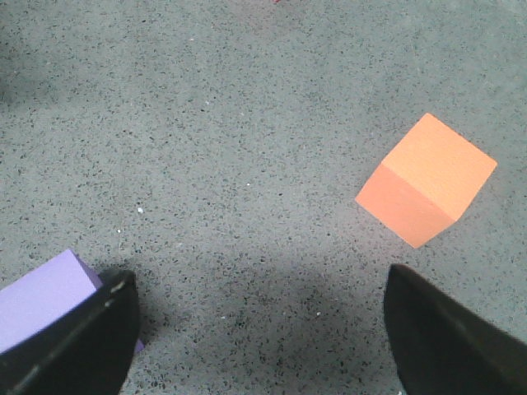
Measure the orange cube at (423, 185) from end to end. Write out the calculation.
True size ≈ 8.3 cm
Endpoints: (391, 229), (460, 136)
Apparent size = √((460 − 391)² + (229 − 136)²) = 116 px
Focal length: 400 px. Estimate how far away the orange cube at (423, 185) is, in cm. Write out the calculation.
Depth = focal length × true size / apparent size = 400 × 8.3 / 116 = 28.6 cm
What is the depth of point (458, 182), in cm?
27.1
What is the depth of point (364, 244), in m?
0.310
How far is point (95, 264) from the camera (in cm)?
28.2
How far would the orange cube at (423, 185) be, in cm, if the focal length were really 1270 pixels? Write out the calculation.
Depth = focal length × true size / apparent size = 1270 × 8.3 / 116 = 90.9 cm
